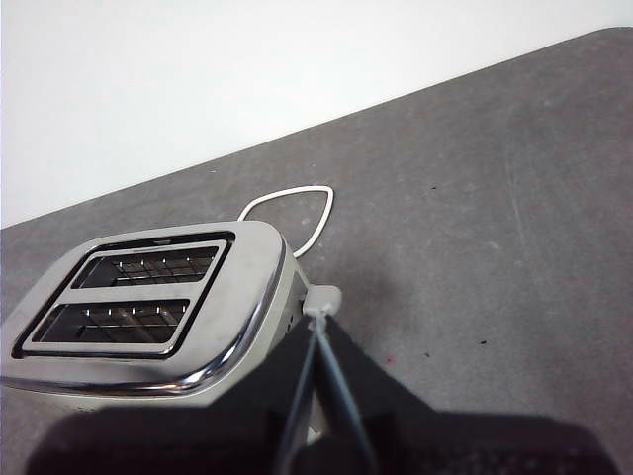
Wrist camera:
The estimated depth of the point at 189,84 from the camera is 76.5 centimetres.
The camera sees the point at 109,35 at a depth of 70.6 centimetres.
The point at 152,401 lies at a distance from the point at 189,84 of about 61.7 centimetres.
Straight-line distance, the point at 331,66 to the point at 138,61: 31.7 centimetres.
The depth at the point at 331,66 is 75.4 centimetres.
The point at 138,61 is at a depth of 73.5 centimetres.
The point at 375,23 sits 71.0 centimetres from the camera.
